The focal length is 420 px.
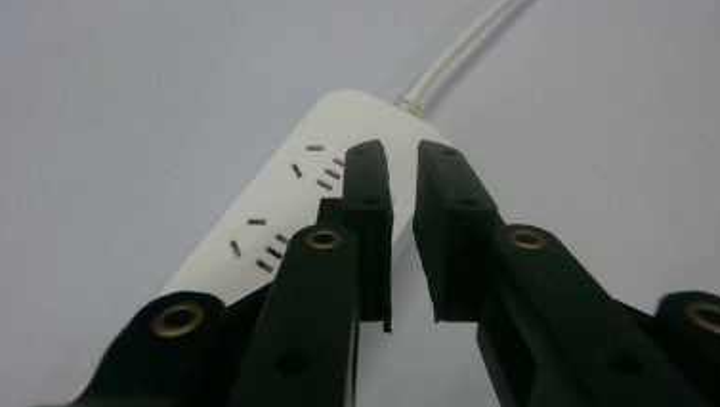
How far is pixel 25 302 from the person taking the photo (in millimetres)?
192

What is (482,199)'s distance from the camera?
85mm

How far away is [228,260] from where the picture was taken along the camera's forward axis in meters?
0.16

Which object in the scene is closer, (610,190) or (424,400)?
(424,400)

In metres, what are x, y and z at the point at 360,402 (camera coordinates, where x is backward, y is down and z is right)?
(-0.171, 0.081, 0.000)

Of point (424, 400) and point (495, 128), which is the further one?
point (495, 128)

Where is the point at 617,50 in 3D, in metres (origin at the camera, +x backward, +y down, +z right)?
(-0.252, -0.096, 0.162)

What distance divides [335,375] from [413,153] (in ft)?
0.46

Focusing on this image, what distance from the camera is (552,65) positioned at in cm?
24.8

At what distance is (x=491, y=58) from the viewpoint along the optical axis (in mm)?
253

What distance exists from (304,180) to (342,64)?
0.11 metres

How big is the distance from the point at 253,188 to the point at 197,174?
0.192ft

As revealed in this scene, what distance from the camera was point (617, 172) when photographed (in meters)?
0.21

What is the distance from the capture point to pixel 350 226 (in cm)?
8.6

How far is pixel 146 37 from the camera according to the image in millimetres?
265

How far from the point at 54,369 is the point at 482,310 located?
0.611 ft

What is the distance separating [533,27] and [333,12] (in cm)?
13.1

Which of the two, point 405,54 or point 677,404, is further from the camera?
point 405,54

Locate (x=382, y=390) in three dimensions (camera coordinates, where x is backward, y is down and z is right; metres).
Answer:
(-0.173, 0.078, 0.010)

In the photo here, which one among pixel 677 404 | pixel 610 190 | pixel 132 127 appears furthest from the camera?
pixel 132 127

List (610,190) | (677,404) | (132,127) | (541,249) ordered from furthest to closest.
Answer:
1. (132,127)
2. (610,190)
3. (541,249)
4. (677,404)

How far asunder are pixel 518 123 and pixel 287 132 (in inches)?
5.09

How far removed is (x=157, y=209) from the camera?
0.21 metres
